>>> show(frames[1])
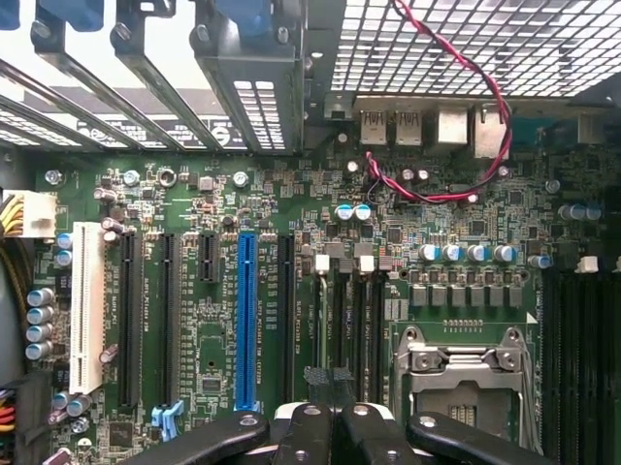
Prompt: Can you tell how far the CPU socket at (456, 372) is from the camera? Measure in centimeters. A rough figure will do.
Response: 20

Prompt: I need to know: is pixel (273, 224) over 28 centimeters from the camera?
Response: No

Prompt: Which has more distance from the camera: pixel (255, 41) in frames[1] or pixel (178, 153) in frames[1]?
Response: pixel (178, 153) in frames[1]

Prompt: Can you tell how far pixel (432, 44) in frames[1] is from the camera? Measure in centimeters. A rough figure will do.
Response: 13

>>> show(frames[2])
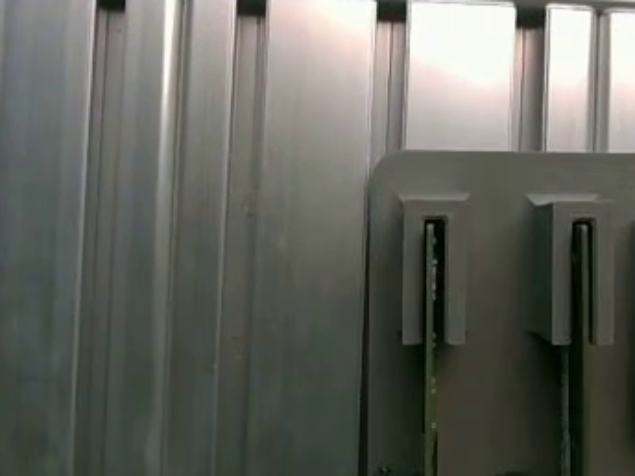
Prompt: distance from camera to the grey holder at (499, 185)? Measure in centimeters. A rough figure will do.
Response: 19

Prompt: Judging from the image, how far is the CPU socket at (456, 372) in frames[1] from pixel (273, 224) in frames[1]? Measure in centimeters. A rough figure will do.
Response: 12

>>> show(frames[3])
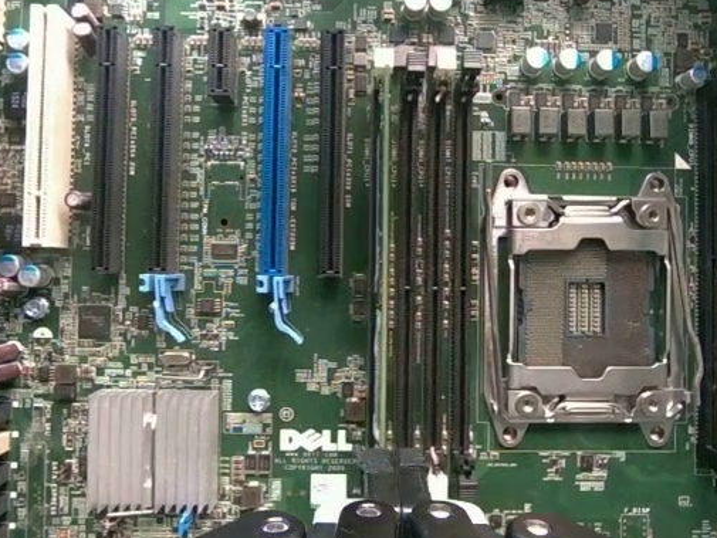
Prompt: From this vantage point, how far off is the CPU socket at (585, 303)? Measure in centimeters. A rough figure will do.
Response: 21

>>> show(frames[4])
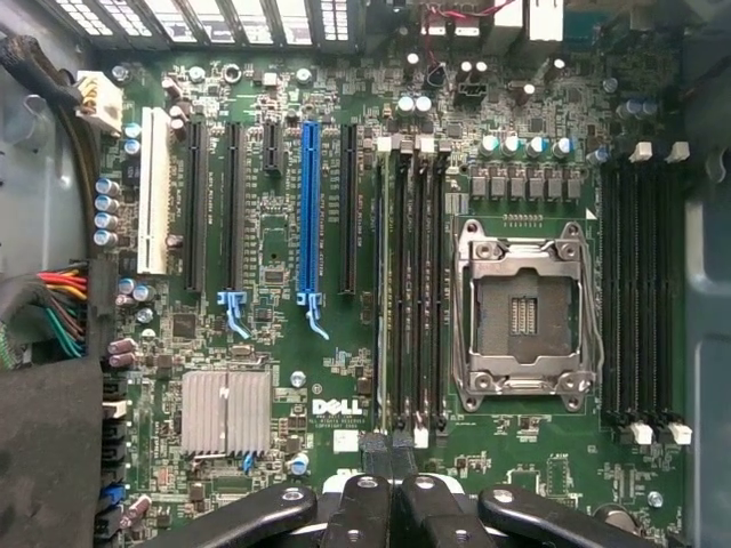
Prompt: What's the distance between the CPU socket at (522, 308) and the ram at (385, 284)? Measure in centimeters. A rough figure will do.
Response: 8

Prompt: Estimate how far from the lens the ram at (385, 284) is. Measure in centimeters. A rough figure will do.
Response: 24

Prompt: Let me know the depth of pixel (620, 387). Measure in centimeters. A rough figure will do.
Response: 24

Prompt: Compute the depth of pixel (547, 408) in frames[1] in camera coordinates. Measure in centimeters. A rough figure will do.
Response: 21

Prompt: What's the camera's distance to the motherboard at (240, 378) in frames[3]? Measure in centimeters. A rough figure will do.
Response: 21

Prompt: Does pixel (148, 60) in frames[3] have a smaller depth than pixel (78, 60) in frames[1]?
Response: No

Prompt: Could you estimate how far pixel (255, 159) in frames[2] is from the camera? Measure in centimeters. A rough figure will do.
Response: 21

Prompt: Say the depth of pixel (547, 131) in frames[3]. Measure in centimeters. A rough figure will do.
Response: 21

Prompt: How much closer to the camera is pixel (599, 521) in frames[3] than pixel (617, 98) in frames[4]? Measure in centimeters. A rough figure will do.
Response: 4

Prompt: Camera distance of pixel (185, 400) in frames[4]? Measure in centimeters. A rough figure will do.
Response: 23

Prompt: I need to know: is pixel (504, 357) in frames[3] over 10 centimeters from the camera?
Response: Yes

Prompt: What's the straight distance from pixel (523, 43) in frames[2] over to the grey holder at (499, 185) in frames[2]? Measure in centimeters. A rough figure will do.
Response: 4

